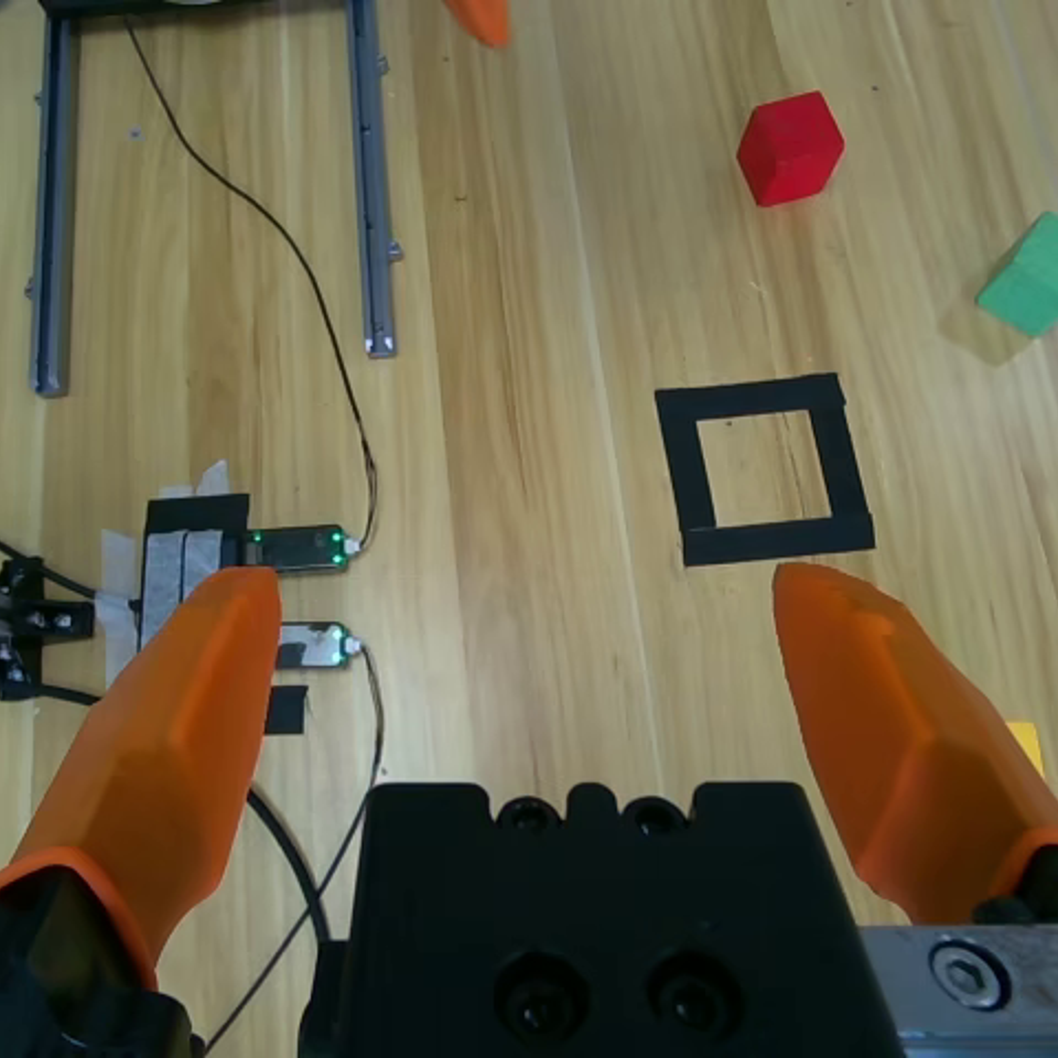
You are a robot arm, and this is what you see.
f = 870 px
<question>Setting something down next to the black tape square but not between the teal-green cube at (1054, 265) and the black tape square, which side of the black tape square should it go, left or right?</question>
<answer>left</answer>
<question>A crop window starts centred on the image; to bring it closer to the black tape square, should it slide left or right?</question>
<answer>right</answer>
<question>To list the teal-green cube at (1054, 265) after the red cube at (790, 153) when naming things across the image from one edge to the other, which edge, left or right, do you begin at?</question>
<answer>left</answer>
